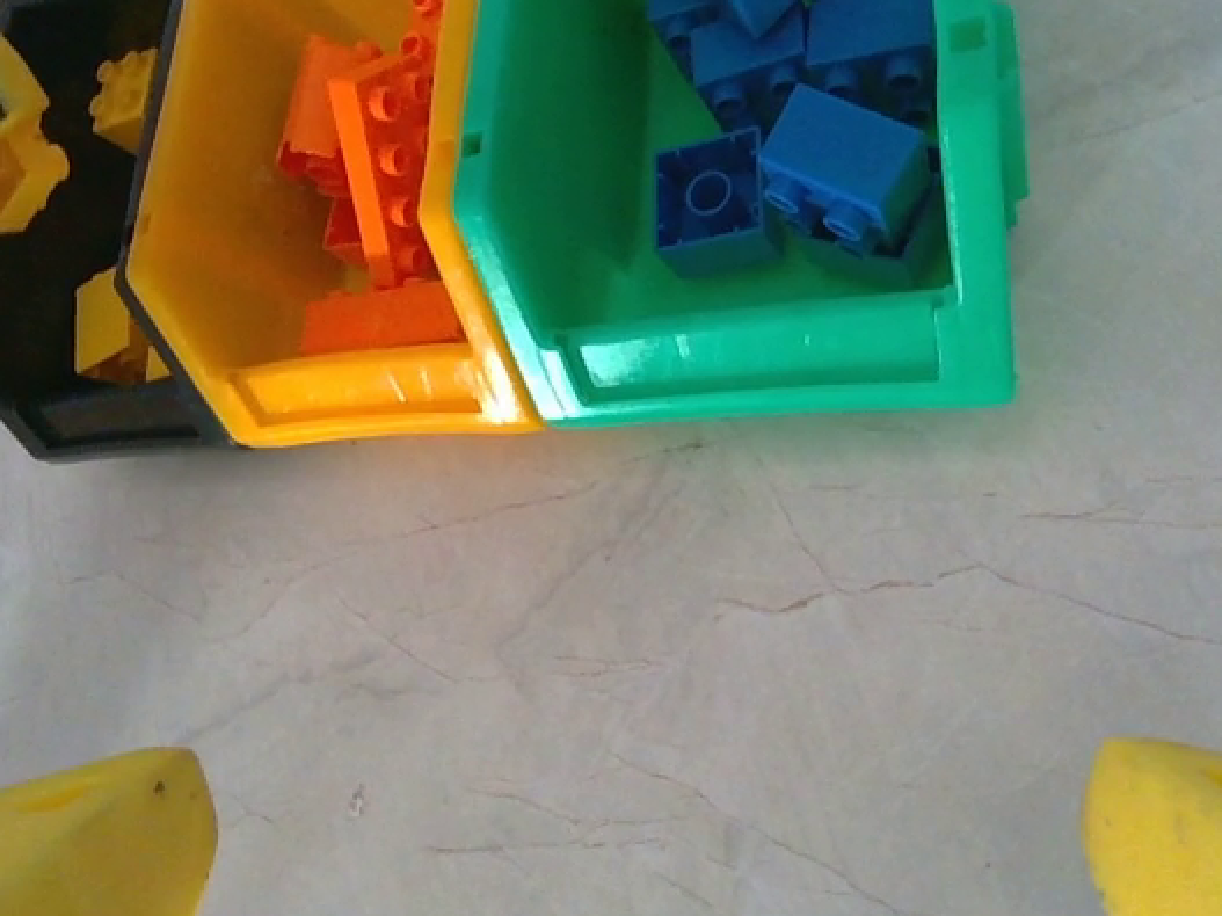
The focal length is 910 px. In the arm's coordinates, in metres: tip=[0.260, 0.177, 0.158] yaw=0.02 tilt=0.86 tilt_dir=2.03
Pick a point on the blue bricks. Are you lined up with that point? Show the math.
Blue bricks: at (840, 154)
Spot straight below the gripper: (911, 750)
Gap right in the image ≈ 0.008 m (measured in the arm's xy plane; from this camera angle, the point appears left of the landing spot)
Gap up in the image ≈ 0.125 m
Image right, in the arm's axes = (cos(yaw), sin(yaw)) = (cos(0.02), sin(0.02)) = (1.000, 0.020)
Image up, in the arm's axes = (-sin(yaw), cos(yaw)) = (-0.020, 1.000)
Move = gap right * image right + gap up * image up = 0.008 * (1.000, 0.020) + 0.125 * (-0.020, 1.000) = (0.005, 0.125) m
Target = tip + move = (0.260, 0.177) + (0.005, 0.125) = (0.265, 0.302) m
Length of the move = sqrt(0.005^2 + 0.125^2) = 0.125 m
Lined up (within 0.02 m)? 0.125 >= 0.02, so no
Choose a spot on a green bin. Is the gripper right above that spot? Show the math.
Green bin: at (777, 365)
Spot straight below the gripper: (911, 750)
Gap right in the image ≈ -0.015 m
Gap up in the image ≈ 0.088 m
Image right, in the arm's axes = (cos(yaw), sin(yaw)) = (cos(0.02), sin(0.02)) = (1.000, 0.020)
Image up, in the arm's axes = (-sin(yaw), cos(yaw)) = (-0.020, 1.000)
Move = gap right * image right + gap up * image up = -0.015 * (1.000, 0.020) + 0.088 * (-0.020, 1.000) = (-0.017, 0.088) m
Target = tip + move = (0.260, 0.177) + (-0.017, 0.088) = (0.243, 0.265) m
Length of the move = sqrt((-0.017)^2 + 0.088^2) = 0.090 m
Lined up (within 0.02 m)? 0.090 >= 0.02, so no
